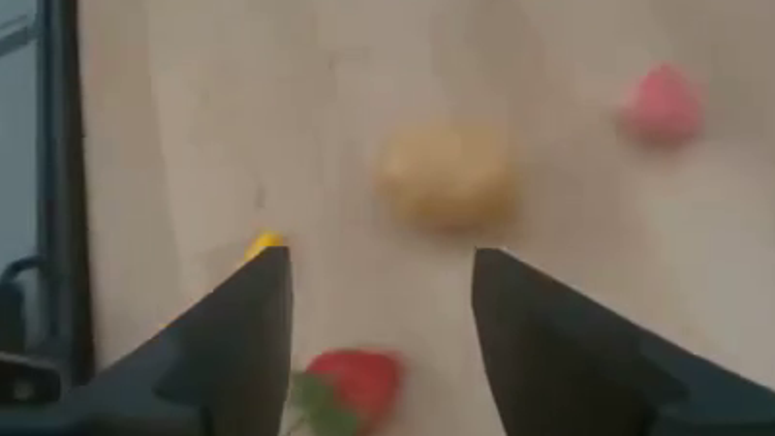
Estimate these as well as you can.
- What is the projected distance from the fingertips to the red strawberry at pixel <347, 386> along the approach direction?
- Something like 8.2 cm.
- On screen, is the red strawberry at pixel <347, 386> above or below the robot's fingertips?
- In the picture, the red strawberry at pixel <347, 386> is below the robot's fingertips.
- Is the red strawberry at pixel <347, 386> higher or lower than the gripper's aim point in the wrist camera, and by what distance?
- 9.2 cm down relative to the gripper axis.
